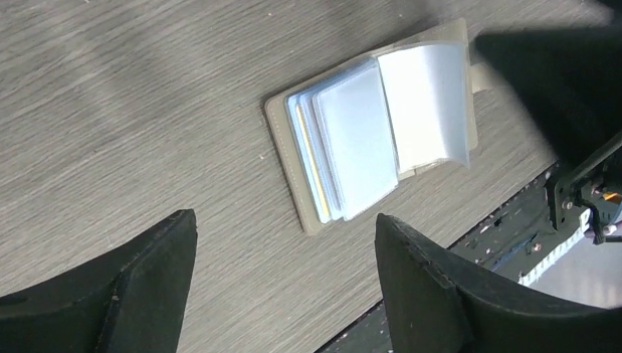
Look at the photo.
(1) What is the distance between the camera and pixel (491, 256)?
Solution: 446 millimetres
(2) depth of pixel (496, 131)
Solution: 390 millimetres
(3) How much distance separates the camera from pixel (274, 155)?
Solution: 279 millimetres
(4) Which is the more faraway one, pixel (214, 183) or pixel (487, 219)?
Solution: pixel (487, 219)
(5) What depth does the camera see pixel (251, 86) at?
Solution: 257 millimetres
(6) How far away from the viewer does pixel (392, 108) sit?
Solution: 304 millimetres
(7) Q: distance between pixel (274, 155) and pixel (491, 256)?
Solution: 280 millimetres
